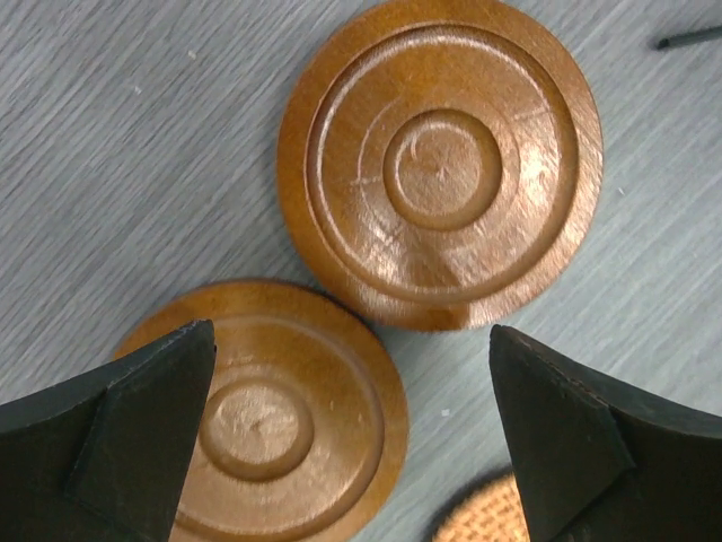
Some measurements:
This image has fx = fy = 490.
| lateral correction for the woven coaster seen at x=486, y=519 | Right. |
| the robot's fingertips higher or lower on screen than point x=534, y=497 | Higher. |
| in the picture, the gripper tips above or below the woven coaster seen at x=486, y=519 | Above. |
